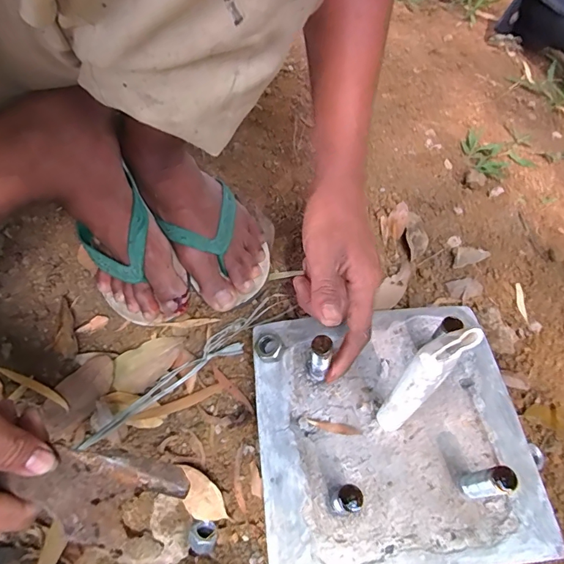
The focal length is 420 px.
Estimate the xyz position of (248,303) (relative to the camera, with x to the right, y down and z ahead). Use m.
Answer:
(-0.036, 0.023, 0.445)

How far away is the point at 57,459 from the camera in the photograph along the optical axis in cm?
26.8

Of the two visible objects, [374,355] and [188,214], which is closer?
[374,355]

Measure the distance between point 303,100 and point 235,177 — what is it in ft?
0.525

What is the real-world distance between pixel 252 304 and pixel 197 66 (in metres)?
0.253

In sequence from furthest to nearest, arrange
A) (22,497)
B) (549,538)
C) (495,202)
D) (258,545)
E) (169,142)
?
(495,202) > (169,142) > (258,545) > (549,538) > (22,497)

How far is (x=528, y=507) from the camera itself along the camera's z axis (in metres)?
0.299

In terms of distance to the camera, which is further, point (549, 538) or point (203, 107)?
point (549, 538)

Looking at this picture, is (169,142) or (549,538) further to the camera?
(169,142)

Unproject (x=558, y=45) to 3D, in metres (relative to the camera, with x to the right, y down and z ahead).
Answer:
(0.448, -0.382, 0.675)

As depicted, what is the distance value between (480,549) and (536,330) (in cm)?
26.7

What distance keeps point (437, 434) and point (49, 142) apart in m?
0.407

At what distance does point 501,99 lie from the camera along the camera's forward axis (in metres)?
0.653

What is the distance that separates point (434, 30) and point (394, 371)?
2.146 ft

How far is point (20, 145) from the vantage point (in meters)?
0.356

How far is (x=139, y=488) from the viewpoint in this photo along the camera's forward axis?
0.266 metres

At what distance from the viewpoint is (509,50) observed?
2.322ft

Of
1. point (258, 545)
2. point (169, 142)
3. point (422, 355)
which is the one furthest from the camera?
point (169, 142)

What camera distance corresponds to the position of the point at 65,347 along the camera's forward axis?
438 mm

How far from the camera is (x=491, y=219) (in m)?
0.529

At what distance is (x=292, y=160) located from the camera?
0.544 metres

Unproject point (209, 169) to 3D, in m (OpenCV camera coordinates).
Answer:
(-0.094, -0.146, 0.539)

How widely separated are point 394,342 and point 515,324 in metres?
0.193
